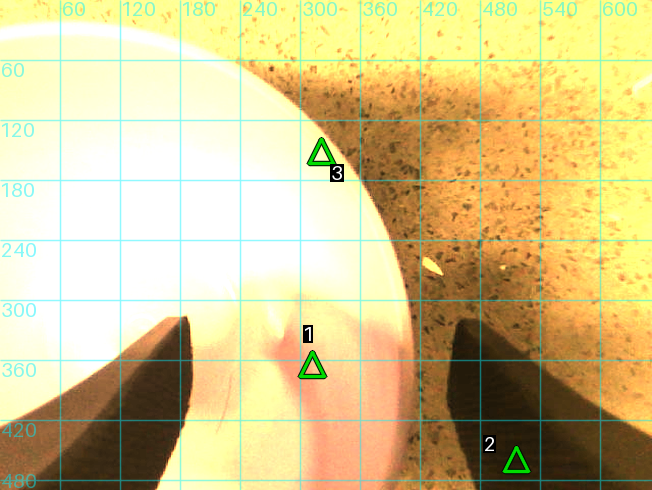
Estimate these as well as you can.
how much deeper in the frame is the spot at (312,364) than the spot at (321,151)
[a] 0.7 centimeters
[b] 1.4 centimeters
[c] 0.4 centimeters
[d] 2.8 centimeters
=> d
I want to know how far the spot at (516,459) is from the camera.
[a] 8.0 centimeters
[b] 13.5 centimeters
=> a
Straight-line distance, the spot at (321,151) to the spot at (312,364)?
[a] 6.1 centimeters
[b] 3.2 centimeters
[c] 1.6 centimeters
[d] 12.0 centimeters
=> a
